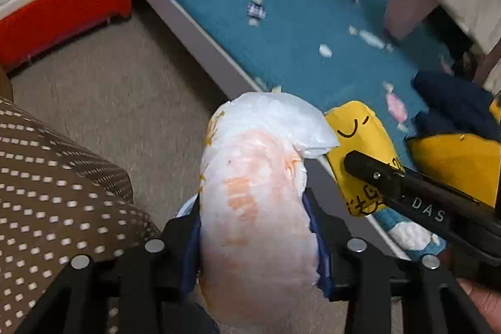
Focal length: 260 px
In terms of distance to the camera, between the yellow bag at <359, 129> and the white plastic bag at <259, 253> the larger belongs to the yellow bag.
The distance from the yellow bag at <359, 129> to the white plastic bag at <259, 253> is 15.1 centimeters.
The estimated width of the white plastic bag at <259, 253> is 4.5 centimeters.
